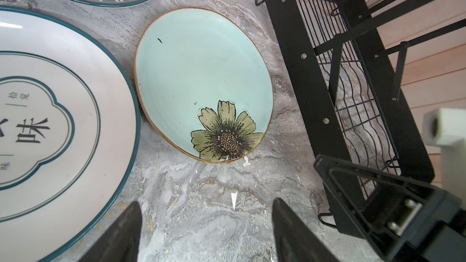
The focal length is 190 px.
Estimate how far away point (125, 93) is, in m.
0.193
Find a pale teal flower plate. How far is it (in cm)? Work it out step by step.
Location: (202, 76)
Endpoints: (140, 39), (266, 130)
Apparent span = √((266 - 140)² + (130 - 39)²) = 155 px
True span ≈ 19.8 cm
Distance = focal length · true span / apparent span = 190 · 19.8 / 155 = 24.3 cm
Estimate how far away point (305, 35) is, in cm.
27.9
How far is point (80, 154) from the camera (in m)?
0.177
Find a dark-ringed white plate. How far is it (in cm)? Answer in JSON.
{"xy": [18, 110], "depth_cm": 16.4}
